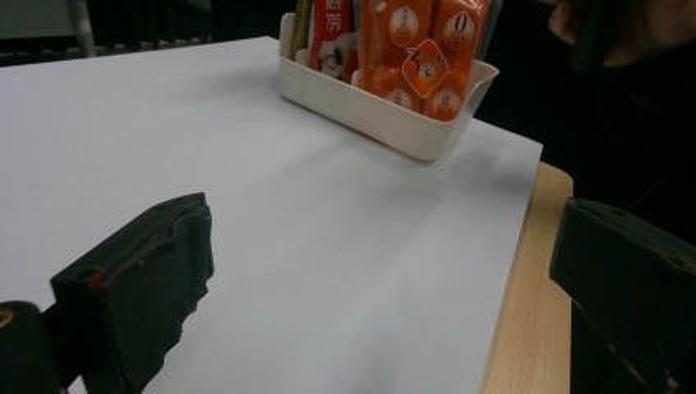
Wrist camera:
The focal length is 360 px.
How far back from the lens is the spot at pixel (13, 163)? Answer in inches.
9.7 inches
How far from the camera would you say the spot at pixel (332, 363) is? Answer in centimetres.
18.1 centimetres
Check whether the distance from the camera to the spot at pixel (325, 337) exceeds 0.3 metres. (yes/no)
no
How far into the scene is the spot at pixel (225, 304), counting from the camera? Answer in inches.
7.7 inches
